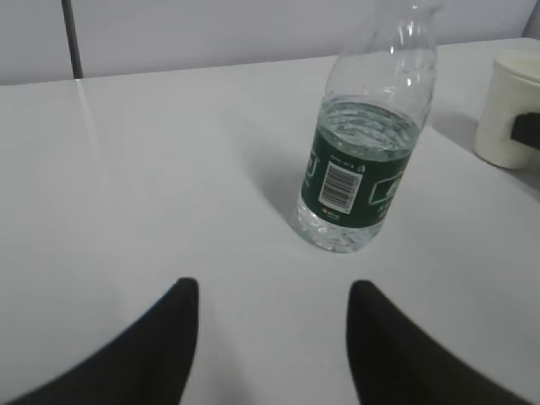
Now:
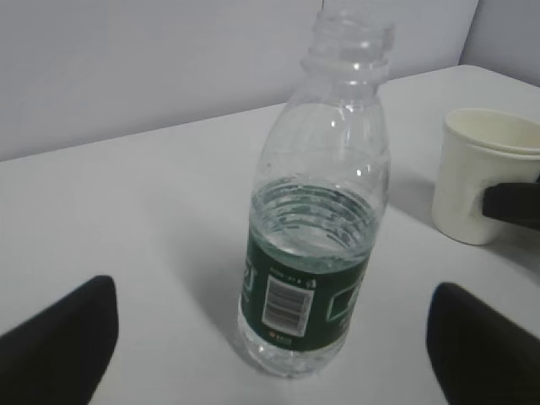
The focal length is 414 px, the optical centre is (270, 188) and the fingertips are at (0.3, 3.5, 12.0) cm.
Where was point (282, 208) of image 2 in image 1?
[345, 110]
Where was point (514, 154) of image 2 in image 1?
out of view
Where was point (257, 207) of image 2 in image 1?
[326, 109]
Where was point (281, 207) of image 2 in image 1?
[345, 110]
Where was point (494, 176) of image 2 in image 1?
[526, 105]
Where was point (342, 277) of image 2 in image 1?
[386, 167]
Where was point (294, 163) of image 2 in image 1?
[359, 75]
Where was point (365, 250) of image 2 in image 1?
[407, 147]
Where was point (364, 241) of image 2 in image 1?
[407, 140]
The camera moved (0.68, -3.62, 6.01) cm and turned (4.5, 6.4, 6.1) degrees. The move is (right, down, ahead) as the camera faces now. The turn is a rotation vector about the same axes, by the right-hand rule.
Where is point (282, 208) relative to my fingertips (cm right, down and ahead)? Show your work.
Match in image 1: (345, 110)
Lens distortion: small
With the camera's turn undone = (345, 110) rotated by (-4.5, -6.4, -6.1) degrees = (291, 139)
Disparity in y = 139 - 208 = -69 px
Pixels from centre = 139 - 188 = -49 px
Depth = (focal length * move down - pixels from centre * move ahead) / disparity = (414 * (-3.62) - (-49) * 6.01) / (-69) = (-1498.68 - (-294.49)) / (-69) = -1204.19 / (-69) = 17.5 cm
Right of the camera = (x - centre x) * depth / focal length = (282 - 270) * 17.5 / 414 = 0.5 cm
Down from the camera = (y - centre y) * depth / focal length = (208 - 188) * 17.5 / 414 = 0.8 cm
From the fingertips = (right, down, depth) - fingertips = (0.5, 0.8, 17.5) - (0.3, 3.5, 12.0) = (0.2, -2.7, 5.5) cm
Between the fingers? no
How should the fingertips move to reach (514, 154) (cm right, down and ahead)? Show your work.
Match in image 1: out of view, so can't triangulate
Depth by eye ≈ 27.3 cm
Right of the camera ≈ 15.9 cm
Down from the camera ≈ -2.2 cm
From the fingertips = (right, down, depth) - fingertips = (15.9, -2.2, 27.3) - (0.3, 3.5, 12.0) = (15.6, -5.7, 15.3) cm
Between the fingers? no
